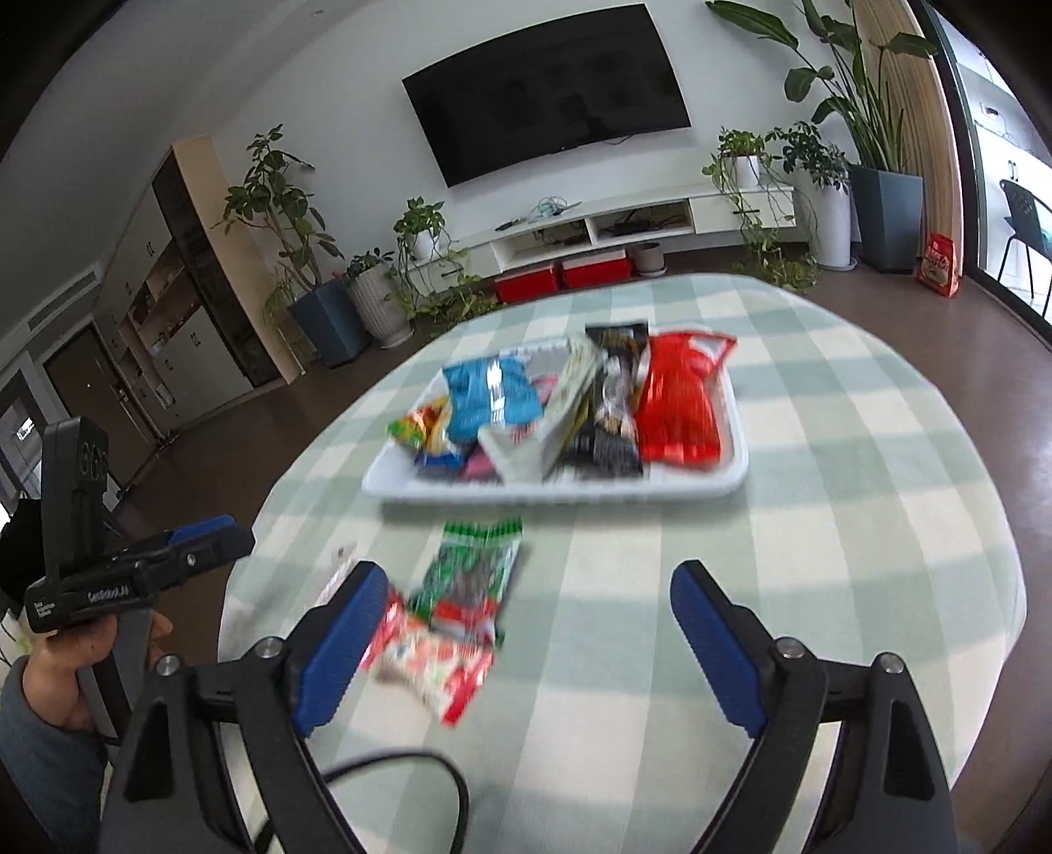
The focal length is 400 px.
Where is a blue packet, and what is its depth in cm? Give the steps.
Location: (491, 389)
Edge pixels: (452, 407), (529, 380)
Span in the image = √((529 − 452)² + (407 − 380)²) = 82 px
True span ≈ 6.1 cm
Distance from the camera = focal length × true span ÷ span in the image = 400 × 6.1 ÷ 82 = 29.8 cm
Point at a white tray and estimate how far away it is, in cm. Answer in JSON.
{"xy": [400, 470], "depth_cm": 33.1}
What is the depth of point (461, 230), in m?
2.02
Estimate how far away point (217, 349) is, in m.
2.58
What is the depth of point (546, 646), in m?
0.19
